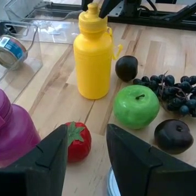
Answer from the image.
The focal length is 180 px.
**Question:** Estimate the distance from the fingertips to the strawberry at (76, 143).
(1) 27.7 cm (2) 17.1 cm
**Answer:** 2

